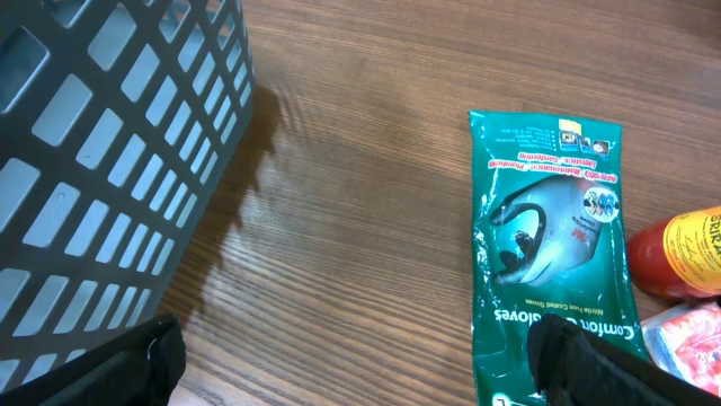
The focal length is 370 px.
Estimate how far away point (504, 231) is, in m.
0.303
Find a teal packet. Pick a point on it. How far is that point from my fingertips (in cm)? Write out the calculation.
Where the fingertips would meet: at (357, 333), depth ≈ 9.5 cm
Teal packet: at (549, 241), depth ≈ 29.9 cm
Forward = object depth − fingertip depth = 29.9 − 9.5 = 20.4 cm
Right of the fingertips ≈ 15.5 cm
Down from the fingertips ≈ -0.3 cm
Distance = √(forward² + right² + down²) = √(20.4² + 15.5² + (-0.3)²) = 25.6 cm
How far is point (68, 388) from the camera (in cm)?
6.0
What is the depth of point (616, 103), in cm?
36.6
